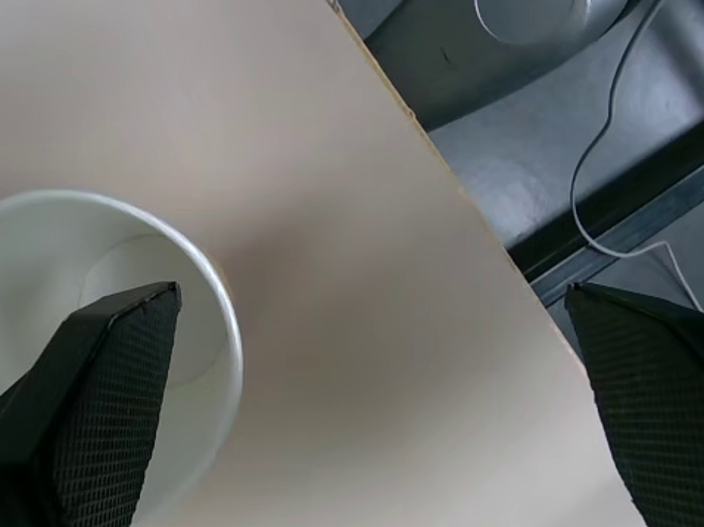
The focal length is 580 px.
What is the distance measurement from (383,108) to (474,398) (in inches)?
5.02

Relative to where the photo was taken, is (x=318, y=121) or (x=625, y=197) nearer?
(x=318, y=121)

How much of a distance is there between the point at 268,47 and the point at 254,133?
3.3 cm

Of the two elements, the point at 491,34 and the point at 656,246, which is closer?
the point at 491,34

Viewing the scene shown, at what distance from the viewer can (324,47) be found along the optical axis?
8.84 inches

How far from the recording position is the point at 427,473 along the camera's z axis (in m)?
0.251

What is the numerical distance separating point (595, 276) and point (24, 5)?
3.348 ft

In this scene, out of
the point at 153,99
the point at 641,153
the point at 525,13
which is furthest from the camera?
the point at 641,153

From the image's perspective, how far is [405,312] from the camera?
242 mm

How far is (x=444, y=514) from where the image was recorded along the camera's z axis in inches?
10.03

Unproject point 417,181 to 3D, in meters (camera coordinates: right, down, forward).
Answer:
(0.026, -0.033, 0.237)

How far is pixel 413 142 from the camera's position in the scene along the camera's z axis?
9.26 inches

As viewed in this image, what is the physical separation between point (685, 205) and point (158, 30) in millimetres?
1052

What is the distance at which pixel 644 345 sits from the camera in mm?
83

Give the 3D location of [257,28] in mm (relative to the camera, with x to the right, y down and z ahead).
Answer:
(-36, -90, 219)

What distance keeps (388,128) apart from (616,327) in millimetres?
157

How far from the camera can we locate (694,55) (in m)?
0.998

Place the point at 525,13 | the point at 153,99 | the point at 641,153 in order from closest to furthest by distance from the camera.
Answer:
1. the point at 153,99
2. the point at 525,13
3. the point at 641,153

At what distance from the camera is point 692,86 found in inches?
39.61

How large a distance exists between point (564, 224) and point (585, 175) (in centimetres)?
8.8

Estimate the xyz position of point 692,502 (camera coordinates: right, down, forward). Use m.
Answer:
(0.041, 0.029, 0.073)

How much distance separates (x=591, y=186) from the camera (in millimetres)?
1005

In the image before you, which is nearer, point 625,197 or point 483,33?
point 483,33
